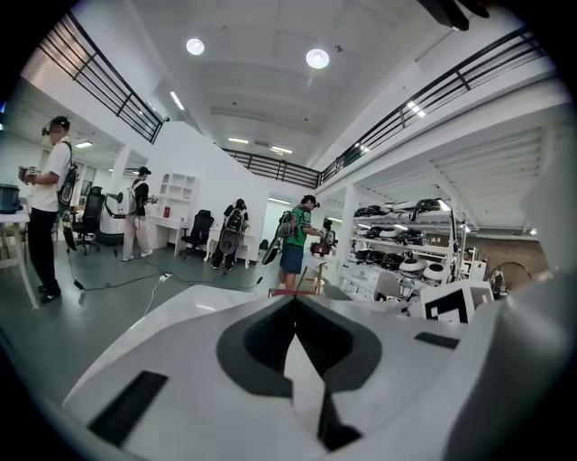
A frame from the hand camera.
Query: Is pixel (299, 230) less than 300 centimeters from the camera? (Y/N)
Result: Y
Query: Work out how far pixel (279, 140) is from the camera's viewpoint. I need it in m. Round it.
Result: approximately 6.41 meters
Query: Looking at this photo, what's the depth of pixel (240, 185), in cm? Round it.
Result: approximately 320 centimeters
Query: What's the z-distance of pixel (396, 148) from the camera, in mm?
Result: approximately 1608 millimeters
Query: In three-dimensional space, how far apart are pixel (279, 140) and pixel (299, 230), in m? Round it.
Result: approximately 6.66 meters
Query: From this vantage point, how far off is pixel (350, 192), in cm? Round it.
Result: approximately 287 centimeters
